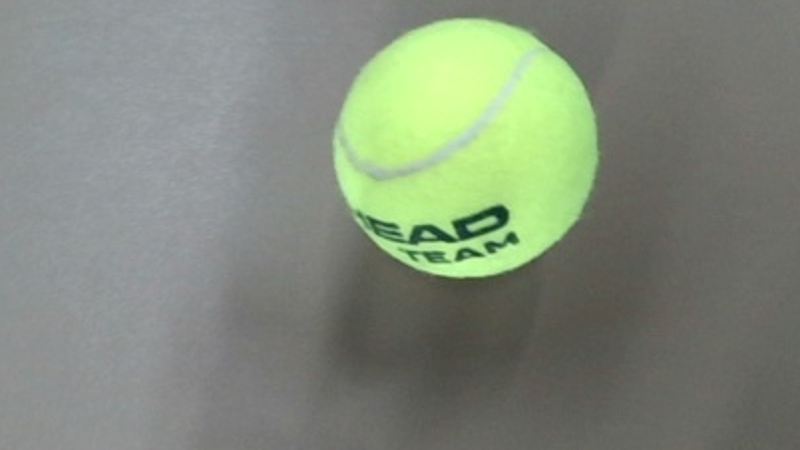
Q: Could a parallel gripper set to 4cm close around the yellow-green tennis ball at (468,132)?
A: no
